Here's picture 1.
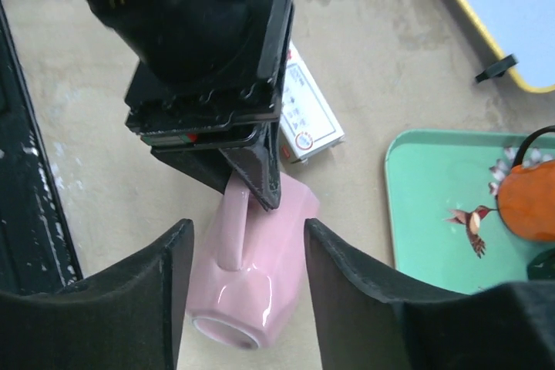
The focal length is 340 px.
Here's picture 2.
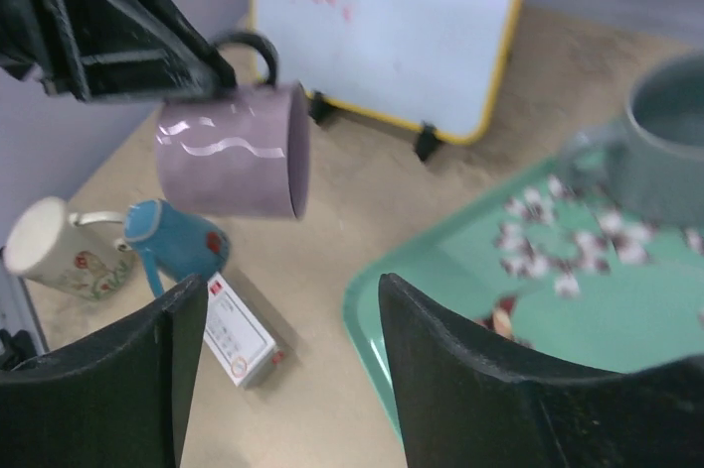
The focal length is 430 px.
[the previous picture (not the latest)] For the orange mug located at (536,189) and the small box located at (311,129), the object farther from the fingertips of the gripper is the orange mug.
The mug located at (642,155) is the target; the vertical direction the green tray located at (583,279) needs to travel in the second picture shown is up.
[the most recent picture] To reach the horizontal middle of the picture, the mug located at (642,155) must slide left.
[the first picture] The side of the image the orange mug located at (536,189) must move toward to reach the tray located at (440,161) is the left.
